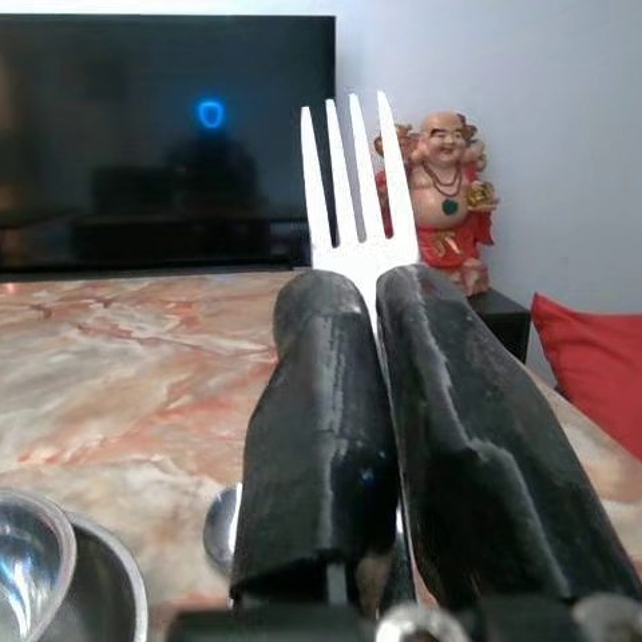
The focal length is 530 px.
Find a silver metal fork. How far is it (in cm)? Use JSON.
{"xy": [372, 254], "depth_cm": 10.5}
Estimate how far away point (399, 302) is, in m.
0.077
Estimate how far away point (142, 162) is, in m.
0.925
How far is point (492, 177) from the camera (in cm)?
104.5
